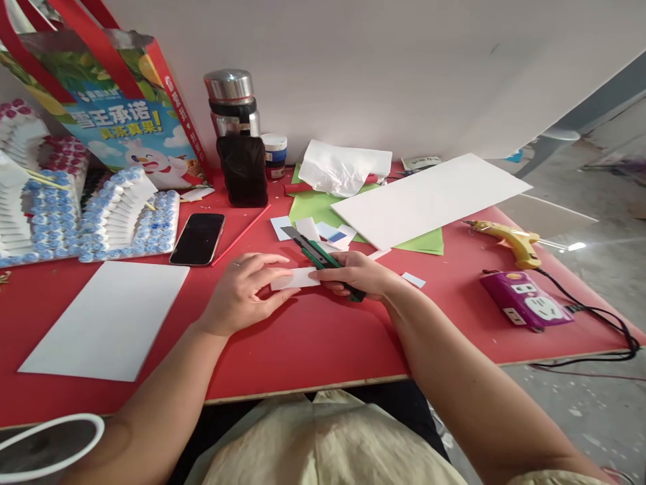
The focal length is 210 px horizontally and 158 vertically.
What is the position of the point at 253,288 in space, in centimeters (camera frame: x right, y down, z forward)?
(-8.2, 7.2, 23.3)

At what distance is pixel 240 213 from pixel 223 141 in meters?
0.17

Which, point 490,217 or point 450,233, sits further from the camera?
point 490,217

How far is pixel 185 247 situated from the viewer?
59.2cm

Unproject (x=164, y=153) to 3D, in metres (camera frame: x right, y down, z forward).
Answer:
(-0.279, -0.209, 0.324)

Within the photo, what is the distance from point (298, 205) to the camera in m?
0.45

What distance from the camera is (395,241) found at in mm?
412

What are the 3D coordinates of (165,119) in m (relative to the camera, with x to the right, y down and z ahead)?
(-0.237, -0.246, 0.277)

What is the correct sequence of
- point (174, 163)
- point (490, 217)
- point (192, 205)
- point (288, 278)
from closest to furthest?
point (288, 278) < point (174, 163) < point (192, 205) < point (490, 217)

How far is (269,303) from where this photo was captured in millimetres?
253

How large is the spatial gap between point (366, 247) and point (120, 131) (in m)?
0.48

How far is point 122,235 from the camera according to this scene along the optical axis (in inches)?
12.01

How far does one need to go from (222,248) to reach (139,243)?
140 millimetres

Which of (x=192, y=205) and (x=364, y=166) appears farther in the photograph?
(x=364, y=166)

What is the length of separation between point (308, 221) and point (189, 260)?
43.7cm

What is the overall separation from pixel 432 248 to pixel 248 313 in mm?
353

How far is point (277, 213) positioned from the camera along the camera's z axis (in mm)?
428

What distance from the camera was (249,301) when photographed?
0.23m

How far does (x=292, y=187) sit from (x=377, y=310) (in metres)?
0.35

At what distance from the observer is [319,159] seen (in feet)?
1.50

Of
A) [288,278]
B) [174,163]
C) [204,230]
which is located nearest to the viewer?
[288,278]

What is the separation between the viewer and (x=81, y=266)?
0.28 metres
